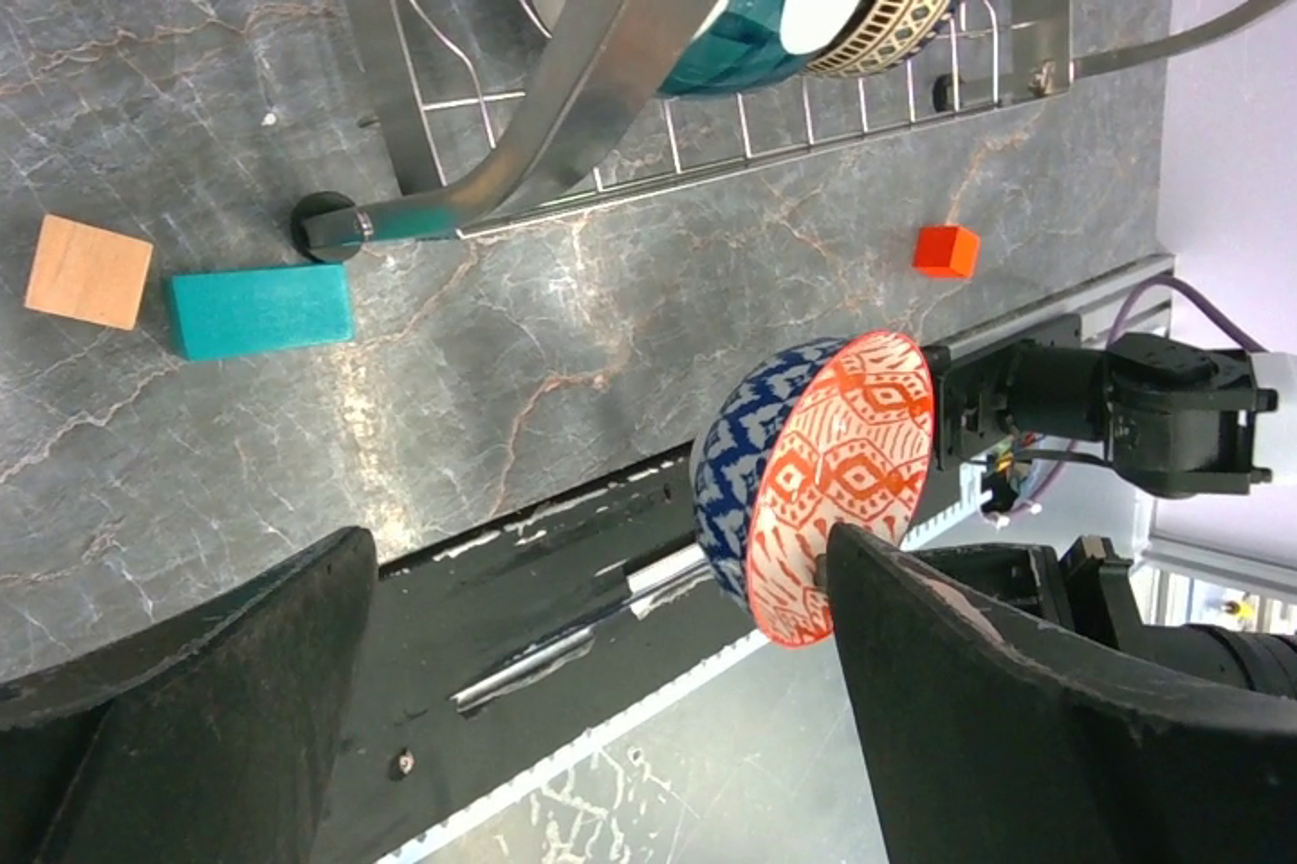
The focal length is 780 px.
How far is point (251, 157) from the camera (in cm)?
24.6
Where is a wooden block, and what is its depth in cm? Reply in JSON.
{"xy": [92, 260], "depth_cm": 20.5}
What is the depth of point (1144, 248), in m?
0.678
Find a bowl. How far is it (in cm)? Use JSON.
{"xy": [846, 468], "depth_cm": 29.8}
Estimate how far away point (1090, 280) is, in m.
0.624
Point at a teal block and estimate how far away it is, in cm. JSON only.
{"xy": [278, 307], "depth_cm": 23.6}
